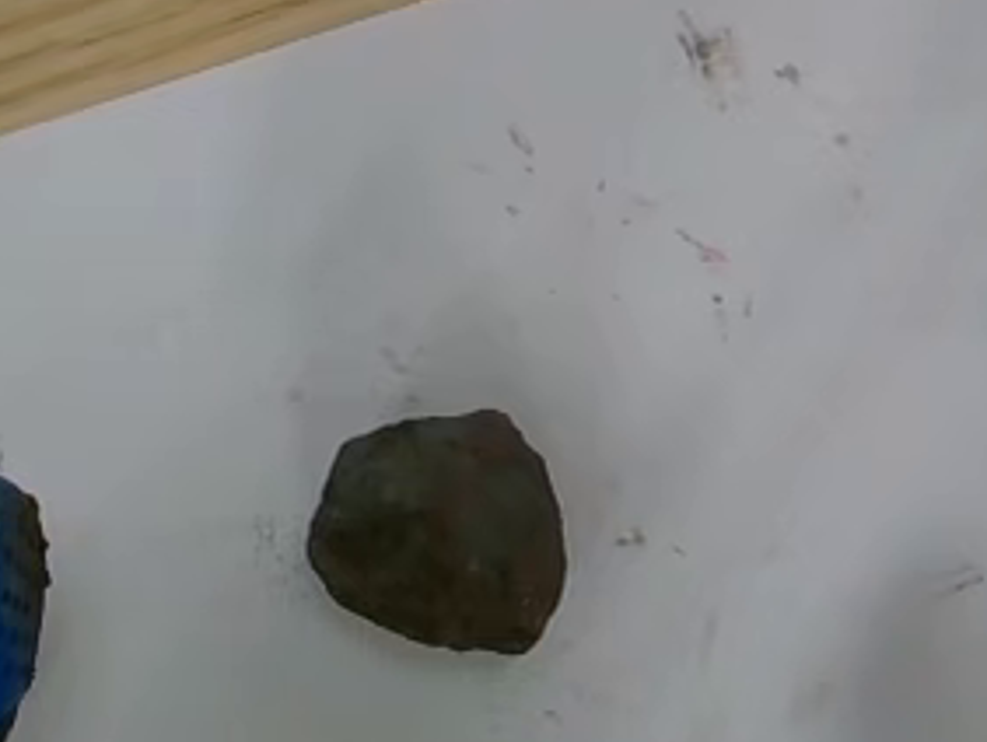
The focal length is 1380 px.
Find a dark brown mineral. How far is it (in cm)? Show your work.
Location: (435, 540)
Edges: (313, 532), (561, 532)
Size in pixels = 561 - 313 = 248 px
Real size ~ 2.5 cm
Depth = focal length * real size / size in pixels = 1380 * 2.5 / 248 = 13.9 cm
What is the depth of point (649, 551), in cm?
14.9
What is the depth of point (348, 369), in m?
0.14
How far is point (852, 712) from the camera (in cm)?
15.5
